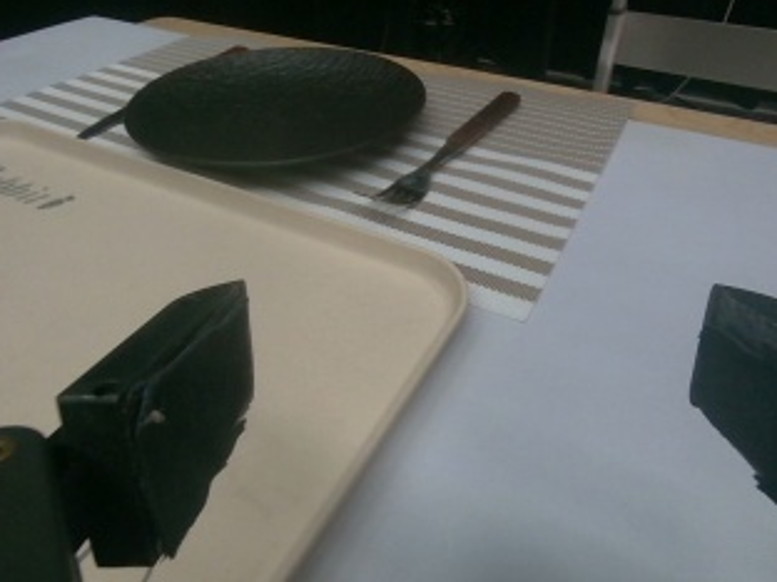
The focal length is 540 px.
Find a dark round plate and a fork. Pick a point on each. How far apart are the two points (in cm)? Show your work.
Dark round plate: pixel (277, 105), depth ≈ 40.9 cm
Fork: pixel (404, 192), depth ≈ 32.6 cm
Offset across the image ≈ 12.7 cm
Depth offset = 40.9 - 32.6 = 8.3 cm
Total distance = sqrt(offset across the image^2 + depth offset^2) = sqrt(12.7^2 + 8.3^2) = 15.2 cm
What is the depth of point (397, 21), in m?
1.587
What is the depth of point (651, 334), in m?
0.239
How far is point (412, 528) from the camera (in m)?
0.173
